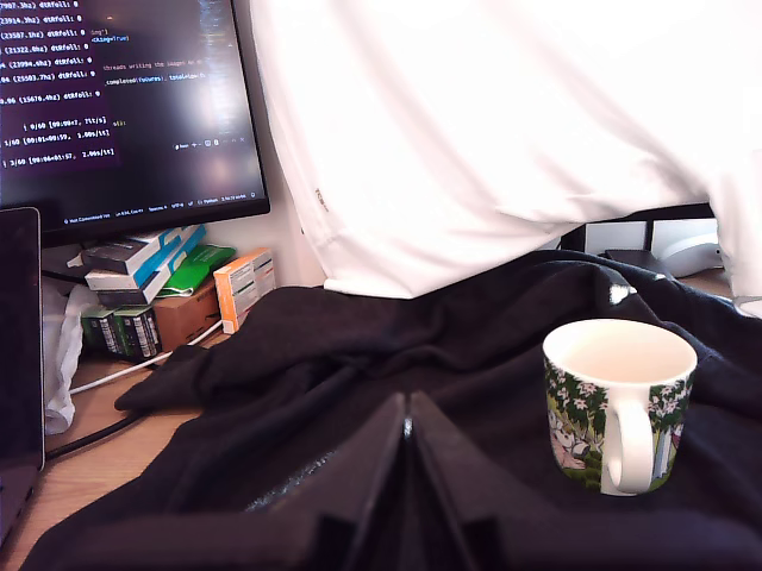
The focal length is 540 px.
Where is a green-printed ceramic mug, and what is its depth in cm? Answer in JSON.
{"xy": [631, 399], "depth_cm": 27.4}
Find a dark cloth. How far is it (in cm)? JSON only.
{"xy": [287, 391], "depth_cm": 42.7}
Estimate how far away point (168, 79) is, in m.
0.523
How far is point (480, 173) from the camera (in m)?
0.450
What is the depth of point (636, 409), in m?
0.273
